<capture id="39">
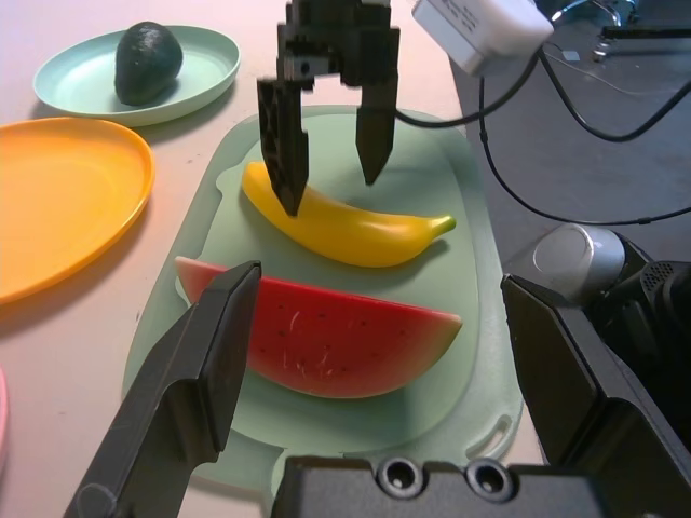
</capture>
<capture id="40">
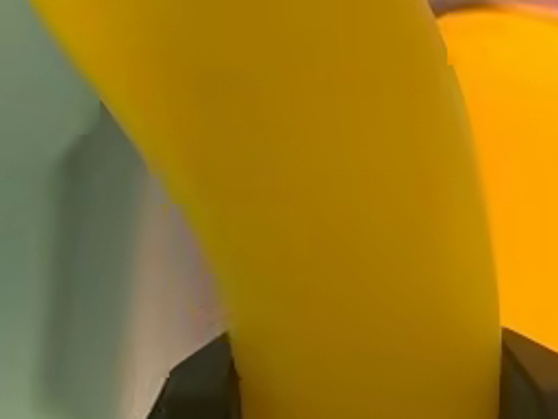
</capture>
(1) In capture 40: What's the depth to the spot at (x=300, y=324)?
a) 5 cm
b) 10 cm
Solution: b)
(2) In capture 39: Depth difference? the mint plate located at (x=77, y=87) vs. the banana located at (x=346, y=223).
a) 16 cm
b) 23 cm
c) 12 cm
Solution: a)
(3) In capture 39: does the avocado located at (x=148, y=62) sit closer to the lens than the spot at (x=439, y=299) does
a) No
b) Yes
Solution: a)
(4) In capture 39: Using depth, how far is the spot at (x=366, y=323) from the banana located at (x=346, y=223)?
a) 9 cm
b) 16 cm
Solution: a)
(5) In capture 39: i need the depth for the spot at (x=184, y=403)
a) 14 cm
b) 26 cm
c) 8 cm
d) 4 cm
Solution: c)
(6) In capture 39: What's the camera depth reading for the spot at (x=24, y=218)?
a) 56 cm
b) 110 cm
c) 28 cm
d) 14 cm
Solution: c)
